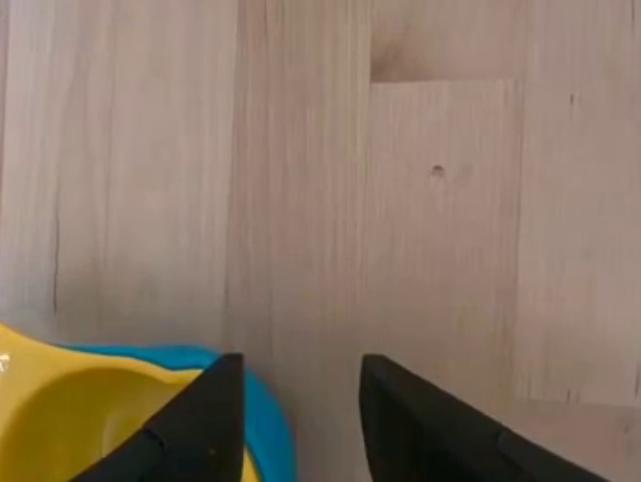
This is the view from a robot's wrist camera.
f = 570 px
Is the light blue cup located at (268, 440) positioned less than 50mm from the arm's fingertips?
No

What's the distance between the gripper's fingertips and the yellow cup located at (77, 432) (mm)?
Around 93mm

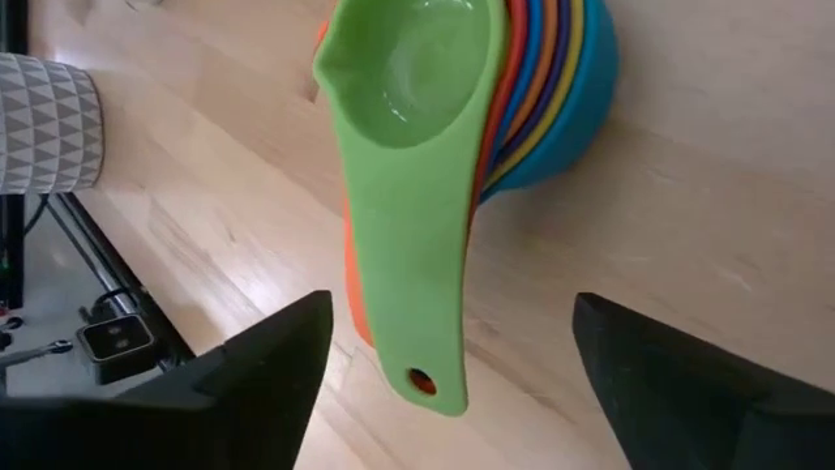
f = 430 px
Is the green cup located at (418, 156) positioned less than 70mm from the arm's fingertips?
Yes

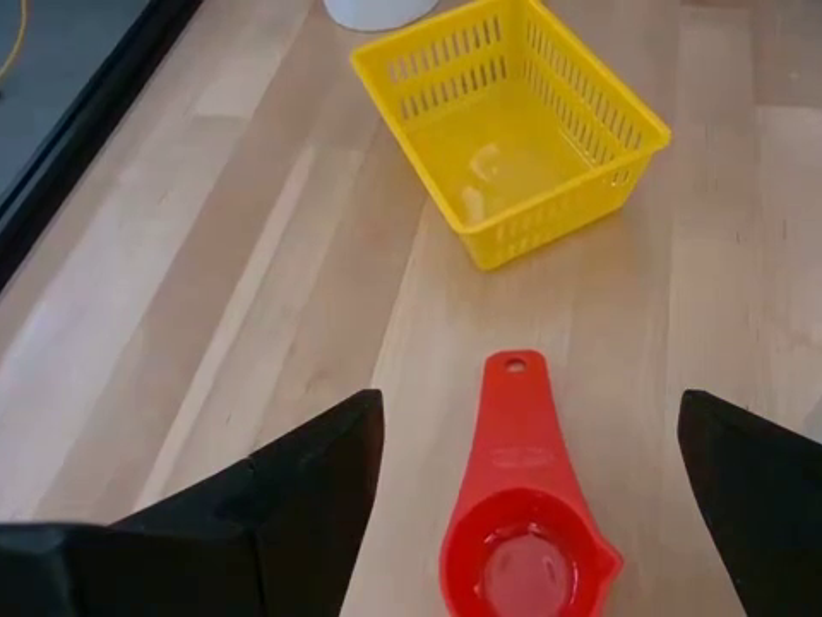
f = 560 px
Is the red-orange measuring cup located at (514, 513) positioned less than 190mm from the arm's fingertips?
Yes

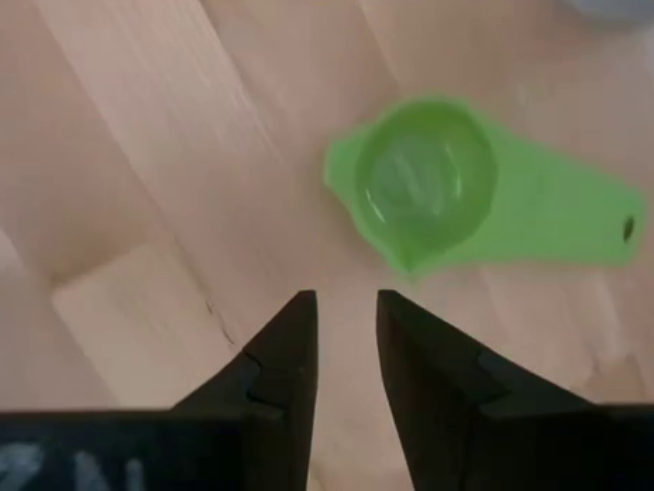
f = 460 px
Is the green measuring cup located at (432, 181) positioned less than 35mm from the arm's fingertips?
No

